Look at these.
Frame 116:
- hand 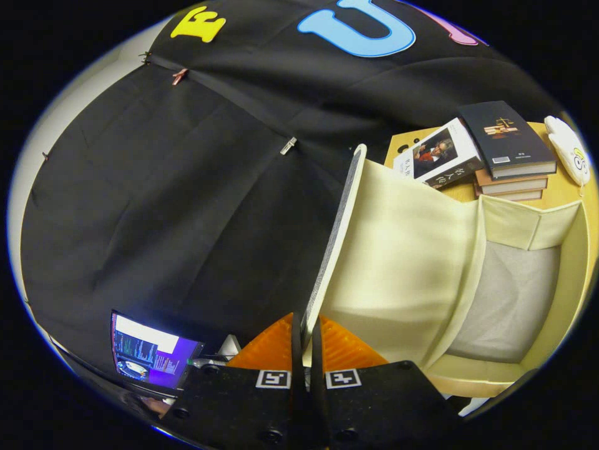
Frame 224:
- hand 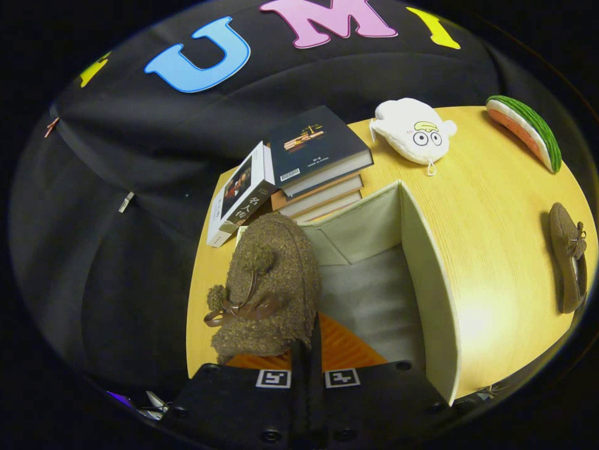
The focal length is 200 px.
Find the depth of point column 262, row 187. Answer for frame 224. Approximately 14.7 inches.
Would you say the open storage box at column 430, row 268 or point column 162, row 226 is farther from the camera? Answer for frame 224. Point column 162, row 226.
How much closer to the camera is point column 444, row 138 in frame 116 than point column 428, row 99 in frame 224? 4.9 inches.
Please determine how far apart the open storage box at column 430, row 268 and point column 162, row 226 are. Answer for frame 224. Approximately 38.6 inches.
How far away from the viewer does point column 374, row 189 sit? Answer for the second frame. Approximately 15.1 inches.
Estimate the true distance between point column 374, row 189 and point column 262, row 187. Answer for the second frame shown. Approximately 8.5 inches.
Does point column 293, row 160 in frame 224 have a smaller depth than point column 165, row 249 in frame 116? Yes.
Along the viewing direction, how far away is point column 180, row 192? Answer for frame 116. Approximately 25.1 inches.
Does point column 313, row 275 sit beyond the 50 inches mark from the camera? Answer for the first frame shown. No.
